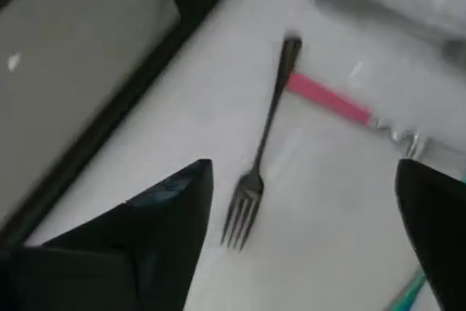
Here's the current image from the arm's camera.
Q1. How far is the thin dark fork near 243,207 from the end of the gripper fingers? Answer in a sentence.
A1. The separation between the fingertips and the thin dark fork near 243,207 measures 219 mm.

